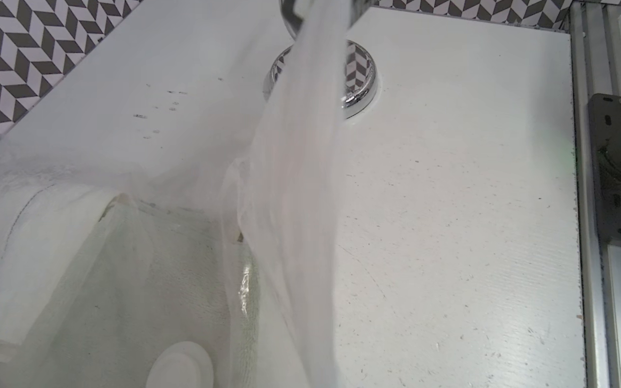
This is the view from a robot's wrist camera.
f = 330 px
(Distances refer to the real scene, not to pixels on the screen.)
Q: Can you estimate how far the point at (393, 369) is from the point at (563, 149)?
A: Somewhere around 29.2 centimetres.
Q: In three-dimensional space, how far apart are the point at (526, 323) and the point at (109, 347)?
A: Looks like 35.0 centimetres.
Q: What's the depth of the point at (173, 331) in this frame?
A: The camera is 28.2 centimetres from the point at (173, 331).
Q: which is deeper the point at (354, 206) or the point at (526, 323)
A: That would be the point at (354, 206).
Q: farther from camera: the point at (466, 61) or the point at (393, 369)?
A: It's the point at (466, 61).
